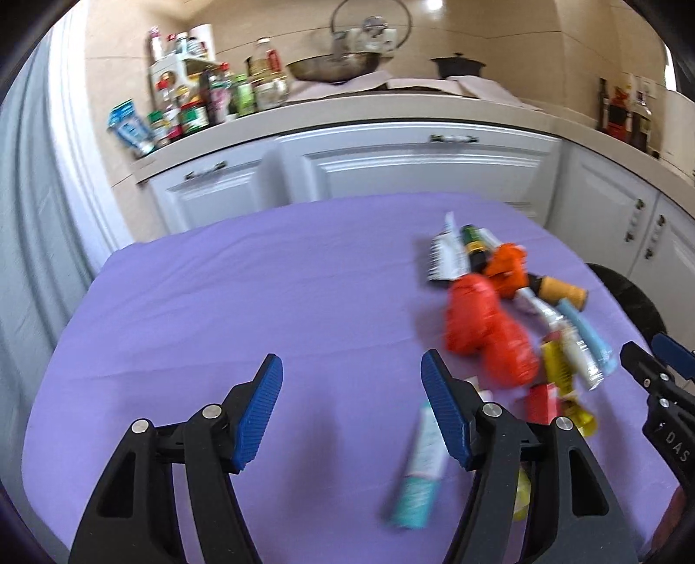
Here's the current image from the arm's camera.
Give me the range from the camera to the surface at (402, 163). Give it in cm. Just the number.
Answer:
55.1
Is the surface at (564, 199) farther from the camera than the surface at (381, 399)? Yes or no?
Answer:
Yes.
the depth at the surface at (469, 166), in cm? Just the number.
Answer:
56.1
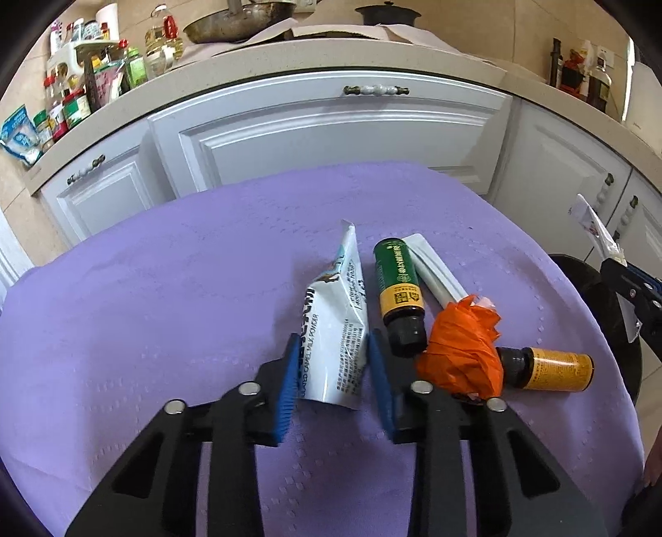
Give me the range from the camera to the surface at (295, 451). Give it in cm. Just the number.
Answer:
9.5
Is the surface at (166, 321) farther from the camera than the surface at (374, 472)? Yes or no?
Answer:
Yes.
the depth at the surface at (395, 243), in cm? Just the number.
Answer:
15.0
